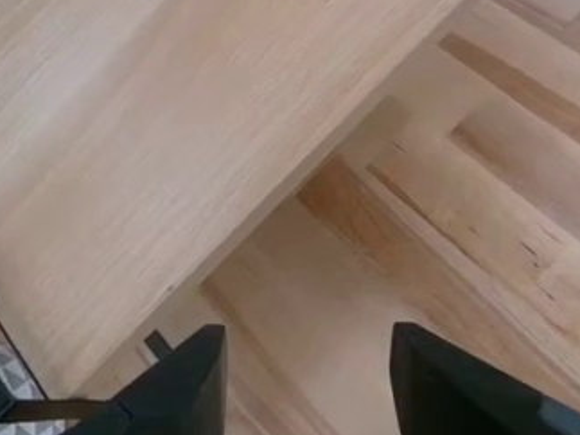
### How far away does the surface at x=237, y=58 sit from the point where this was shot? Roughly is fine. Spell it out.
twenty-five centimetres

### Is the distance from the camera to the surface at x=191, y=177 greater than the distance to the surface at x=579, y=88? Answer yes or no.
no

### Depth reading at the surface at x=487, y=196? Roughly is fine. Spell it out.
thirty-five centimetres

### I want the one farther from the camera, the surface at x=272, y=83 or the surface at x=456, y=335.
the surface at x=456, y=335

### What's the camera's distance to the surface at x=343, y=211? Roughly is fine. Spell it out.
thirty-seven centimetres

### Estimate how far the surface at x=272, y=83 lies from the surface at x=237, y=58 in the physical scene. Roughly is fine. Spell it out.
two centimetres

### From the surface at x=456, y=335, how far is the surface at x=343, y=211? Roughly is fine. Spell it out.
ten centimetres

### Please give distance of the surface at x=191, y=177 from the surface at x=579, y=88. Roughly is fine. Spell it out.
twenty-five centimetres

